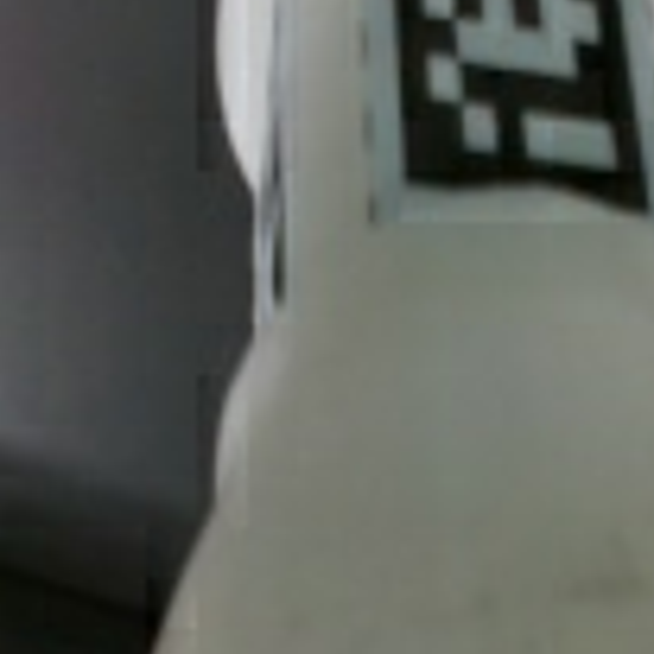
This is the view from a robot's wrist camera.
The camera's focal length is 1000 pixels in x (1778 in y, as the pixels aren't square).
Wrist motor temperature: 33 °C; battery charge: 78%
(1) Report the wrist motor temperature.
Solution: 33 °C
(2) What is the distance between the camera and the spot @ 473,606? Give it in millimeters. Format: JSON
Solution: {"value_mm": 67}
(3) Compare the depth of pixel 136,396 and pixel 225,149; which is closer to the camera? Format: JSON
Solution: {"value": "pixel 225,149"}
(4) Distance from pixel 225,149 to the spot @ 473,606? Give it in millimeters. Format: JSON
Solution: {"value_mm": 252}
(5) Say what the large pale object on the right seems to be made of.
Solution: Probably plastic
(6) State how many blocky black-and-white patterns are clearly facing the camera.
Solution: Just one
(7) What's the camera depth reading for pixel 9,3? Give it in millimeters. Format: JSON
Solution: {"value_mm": 288}
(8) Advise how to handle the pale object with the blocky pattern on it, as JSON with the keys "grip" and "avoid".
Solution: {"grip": "hold the plain pale surface gently, away from the pattern", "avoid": "covering, scratching or creasing the pattern"}
